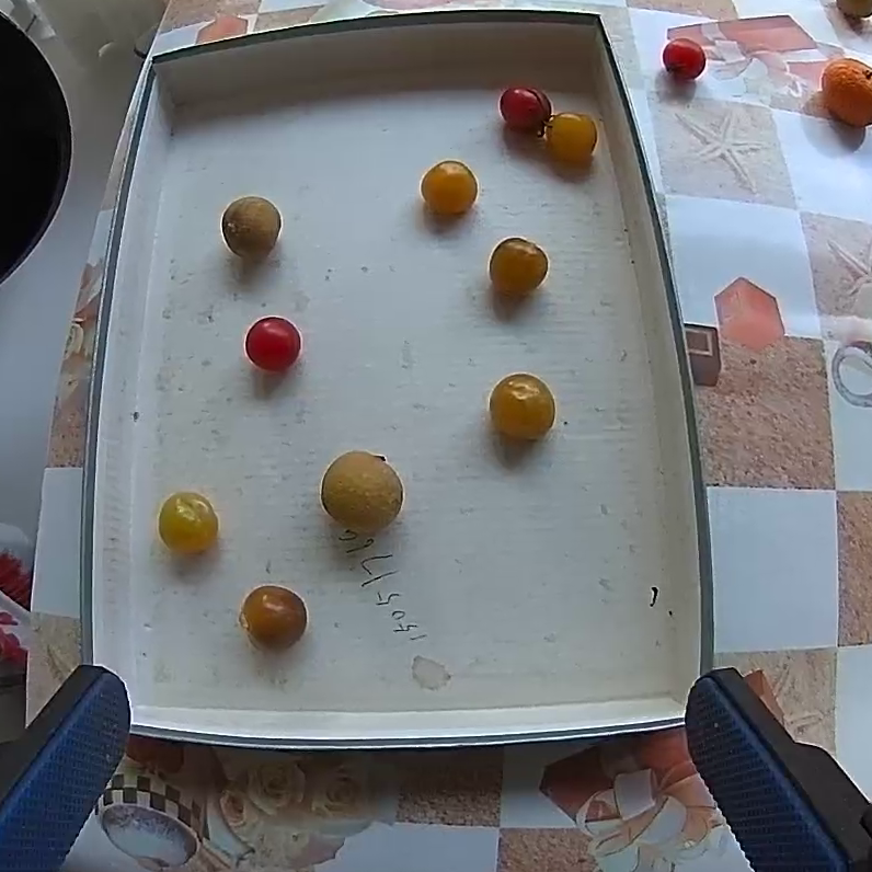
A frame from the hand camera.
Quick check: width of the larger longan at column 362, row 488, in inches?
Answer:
About 1.0 in
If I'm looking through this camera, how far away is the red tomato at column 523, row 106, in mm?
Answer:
About 251 mm
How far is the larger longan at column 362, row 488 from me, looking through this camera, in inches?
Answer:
About 8.6 in
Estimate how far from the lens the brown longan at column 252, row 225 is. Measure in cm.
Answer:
About 24.6 cm
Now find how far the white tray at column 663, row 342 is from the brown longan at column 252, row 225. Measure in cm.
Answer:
About 16.1 cm
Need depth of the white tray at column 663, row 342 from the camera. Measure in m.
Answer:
About 0.229 m
